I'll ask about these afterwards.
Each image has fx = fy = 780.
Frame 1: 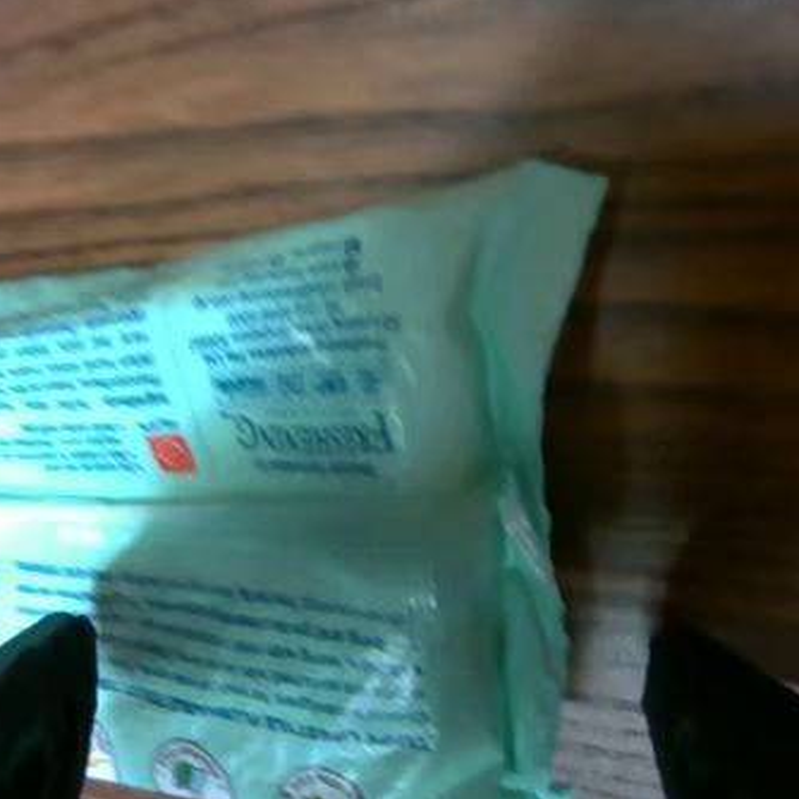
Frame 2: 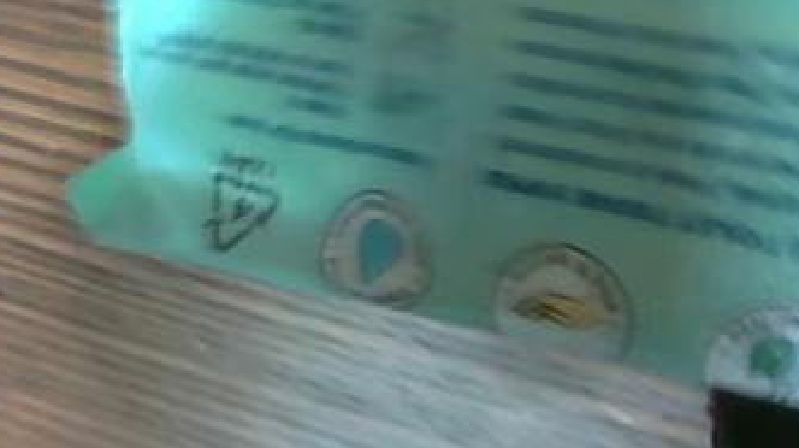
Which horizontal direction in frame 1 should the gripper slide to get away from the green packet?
Right

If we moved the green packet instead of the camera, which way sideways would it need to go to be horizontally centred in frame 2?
Left

